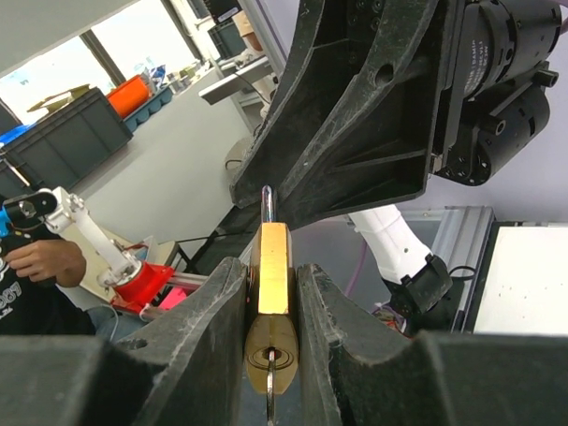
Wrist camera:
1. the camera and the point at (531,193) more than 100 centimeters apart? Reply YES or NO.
NO.
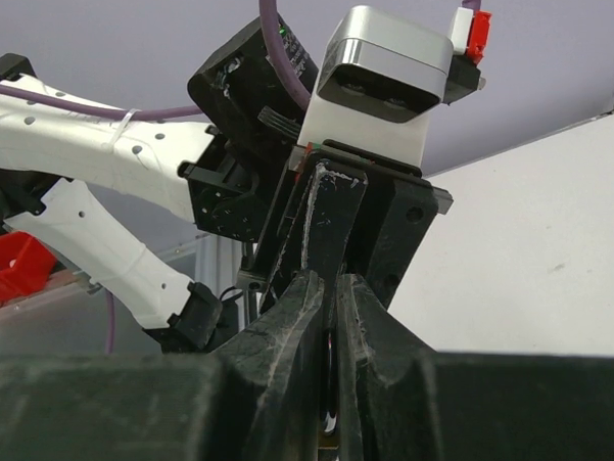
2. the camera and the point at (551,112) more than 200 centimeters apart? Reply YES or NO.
NO.
